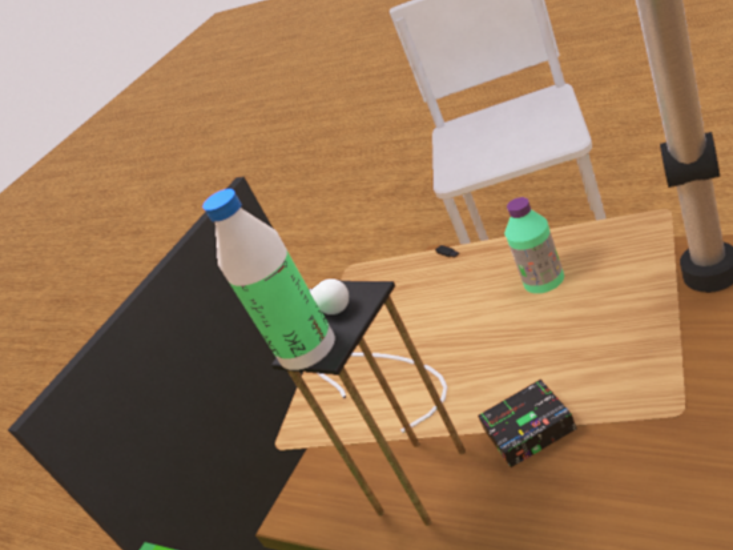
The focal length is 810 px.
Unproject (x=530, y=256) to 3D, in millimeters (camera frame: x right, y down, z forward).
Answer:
(223, -25, 1104)

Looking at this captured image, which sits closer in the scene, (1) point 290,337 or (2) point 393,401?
(1) point 290,337

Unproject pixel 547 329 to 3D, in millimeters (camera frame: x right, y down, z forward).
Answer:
(241, 73, 1078)

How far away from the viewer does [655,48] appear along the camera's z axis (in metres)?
0.799

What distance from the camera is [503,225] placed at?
2.812 metres

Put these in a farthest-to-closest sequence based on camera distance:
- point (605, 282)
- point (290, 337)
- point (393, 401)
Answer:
point (605, 282)
point (393, 401)
point (290, 337)

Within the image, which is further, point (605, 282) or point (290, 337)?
point (605, 282)

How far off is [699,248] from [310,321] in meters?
0.521

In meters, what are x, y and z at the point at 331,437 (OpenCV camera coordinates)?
(-0.037, 0.174, 0.870)

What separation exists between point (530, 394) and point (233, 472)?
0.662m

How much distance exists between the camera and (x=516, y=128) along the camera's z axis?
233.4cm

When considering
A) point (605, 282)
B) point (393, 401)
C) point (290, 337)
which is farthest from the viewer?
point (605, 282)

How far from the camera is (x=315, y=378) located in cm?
119.1

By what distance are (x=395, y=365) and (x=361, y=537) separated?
278 millimetres

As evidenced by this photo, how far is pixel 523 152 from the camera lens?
221.4cm

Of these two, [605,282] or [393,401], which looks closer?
[393,401]

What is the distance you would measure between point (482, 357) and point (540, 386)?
0.445 feet

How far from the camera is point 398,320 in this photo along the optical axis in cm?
85.2

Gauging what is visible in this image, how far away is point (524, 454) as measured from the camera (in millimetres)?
919

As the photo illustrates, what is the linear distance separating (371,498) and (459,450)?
12.1cm

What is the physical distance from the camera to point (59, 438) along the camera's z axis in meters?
1.144

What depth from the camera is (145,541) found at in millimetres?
1265

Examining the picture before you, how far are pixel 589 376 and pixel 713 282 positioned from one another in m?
0.196
